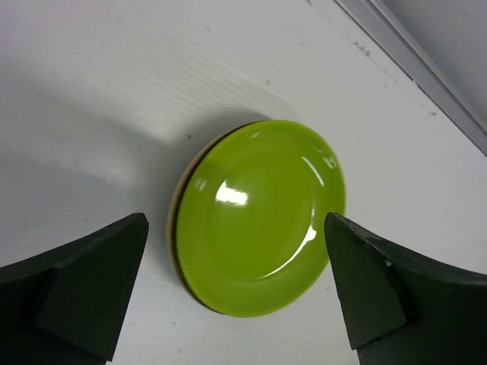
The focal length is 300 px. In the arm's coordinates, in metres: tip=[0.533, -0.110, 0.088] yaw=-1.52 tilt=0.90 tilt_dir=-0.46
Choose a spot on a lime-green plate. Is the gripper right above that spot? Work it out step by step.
Lime-green plate: at (257, 198)
Going straight down, the gripper lands at: (196, 203)
Error right in the picture ≈ 0.053 m
Error up in the picture ≈ -0.003 m
Picture right, in the arm's axes = (cos(yaw), sin(yaw)) = (cos(-1.52), sin(-1.52)) = (0.051, -0.999)
Picture up, in the arm's axes = (-sin(yaw), cos(yaw)) = (0.999, 0.051)
Move = error right × picture right + error up × picture up = 0.053 × (0.051, -0.999) + (-0.003) × (0.999, 0.051) = (0.000, -0.053) m
Goal = tip + move = (0.533, -0.110) + (0.000, -0.053) = (0.533, -0.163) m
Distance to move = √(0.000² + (-0.053)²) = 0.053 m
Lined up (within 0.02 m)? 0.053 ≥ 0.02, so no
